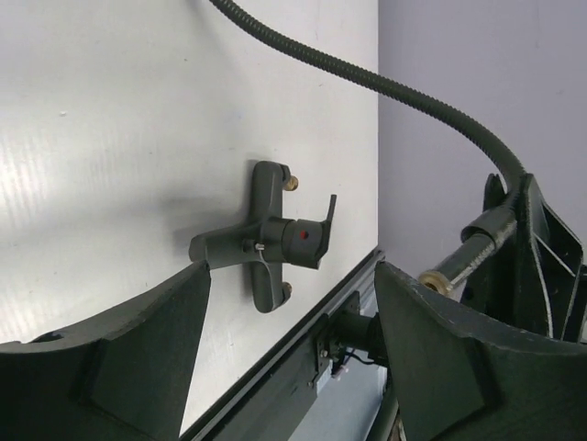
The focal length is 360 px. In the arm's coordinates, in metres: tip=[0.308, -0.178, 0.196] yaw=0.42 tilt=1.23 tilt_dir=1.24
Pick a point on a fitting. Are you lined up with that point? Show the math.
Fitting: at (266, 242)
Spot straight below the gripper: (50, 236)
Gap right in the picture ≈ 0.184 m
Gap up in the picture ≈ -0.027 m
Picture right, in the arm's axes = (cos(yaw), sin(yaw)) = (cos(0.42), sin(0.42)) = (0.913, 0.408)
Picture up, in the arm's axes = (-sin(yaw), cos(yaw)) = (-0.408, 0.913)
Move = gap right × picture right + gap up × picture up = 0.184 × (0.913, 0.408) + (-0.027) × (-0.408, 0.913) = (0.179, 0.050) m
Goal = tip + move = (0.308, -0.178) + (0.179, 0.050) = (0.487, -0.128) m
Length of the move = √(0.179² + 0.050²) = 0.186 m
Lined up (within 0.02 m)? 0.186 ≥ 0.02, so no
